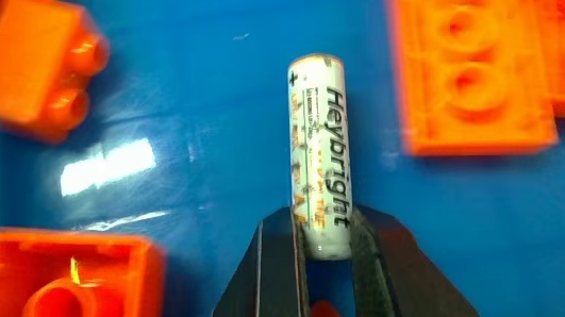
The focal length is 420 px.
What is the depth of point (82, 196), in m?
0.114
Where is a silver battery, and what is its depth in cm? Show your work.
Position in the image: (319, 157)
Edge pixels: (313, 56), (325, 260)
Apparent size = √((325 - 313)² + (260 - 56)²) = 204 px
Real size ≈ 5.0 cm
Depth = focal length · real size / apparent size = 420 · 5.0 / 204 = 10.3 cm
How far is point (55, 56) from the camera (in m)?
0.107
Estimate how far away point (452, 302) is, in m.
0.066
